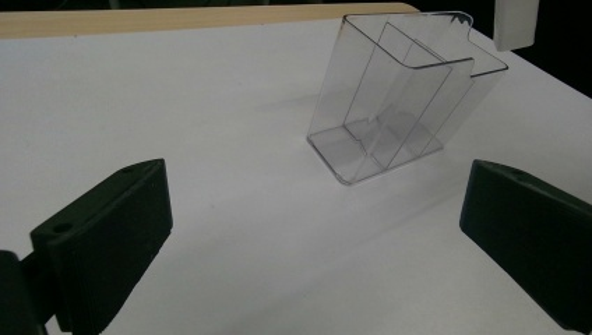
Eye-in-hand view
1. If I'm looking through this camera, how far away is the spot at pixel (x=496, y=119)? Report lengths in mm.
348 mm.
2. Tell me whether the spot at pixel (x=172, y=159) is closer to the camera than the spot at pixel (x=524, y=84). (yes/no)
Yes.
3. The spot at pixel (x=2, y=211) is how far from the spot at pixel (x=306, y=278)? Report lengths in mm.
175 mm.
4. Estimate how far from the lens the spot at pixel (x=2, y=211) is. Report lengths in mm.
168 mm.
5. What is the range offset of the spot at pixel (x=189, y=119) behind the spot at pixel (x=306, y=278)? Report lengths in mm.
67 mm.
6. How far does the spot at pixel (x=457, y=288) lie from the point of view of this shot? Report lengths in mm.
193 mm.
